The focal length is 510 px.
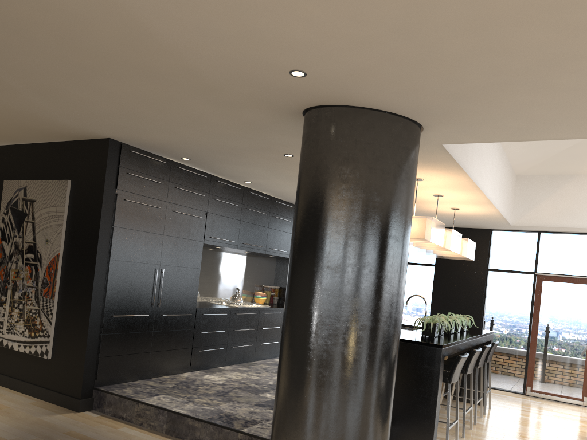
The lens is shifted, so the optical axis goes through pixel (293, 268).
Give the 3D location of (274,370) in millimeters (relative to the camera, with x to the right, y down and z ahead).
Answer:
(-267, 1424, 7028)

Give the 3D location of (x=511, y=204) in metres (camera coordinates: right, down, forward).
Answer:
(3.43, -1.00, 7.95)

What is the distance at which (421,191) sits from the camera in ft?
20.1

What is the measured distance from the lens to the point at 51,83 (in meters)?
3.61

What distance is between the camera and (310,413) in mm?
3397

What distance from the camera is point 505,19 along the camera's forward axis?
2.17 m

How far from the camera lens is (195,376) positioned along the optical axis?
6.16 meters

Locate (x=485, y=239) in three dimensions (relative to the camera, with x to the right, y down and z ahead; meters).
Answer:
(3.34, -0.51, 8.79)

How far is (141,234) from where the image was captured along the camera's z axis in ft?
18.0

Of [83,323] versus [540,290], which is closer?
[83,323]

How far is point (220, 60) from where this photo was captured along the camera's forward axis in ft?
9.50

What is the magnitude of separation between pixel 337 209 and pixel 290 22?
1.32 metres

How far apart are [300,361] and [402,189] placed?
4.57ft

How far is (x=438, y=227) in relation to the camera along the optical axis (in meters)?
5.32

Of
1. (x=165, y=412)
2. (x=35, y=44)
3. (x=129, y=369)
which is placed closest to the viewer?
(x=35, y=44)

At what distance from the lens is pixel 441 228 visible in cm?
543

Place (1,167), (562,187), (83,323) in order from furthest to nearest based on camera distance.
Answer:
(562,187) → (1,167) → (83,323)

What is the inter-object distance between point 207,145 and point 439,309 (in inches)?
227

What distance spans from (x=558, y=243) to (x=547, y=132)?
5.46 m

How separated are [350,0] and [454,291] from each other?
24.6 ft

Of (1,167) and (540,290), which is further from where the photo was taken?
(540,290)

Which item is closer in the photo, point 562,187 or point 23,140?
point 23,140

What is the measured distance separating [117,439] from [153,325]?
1619mm
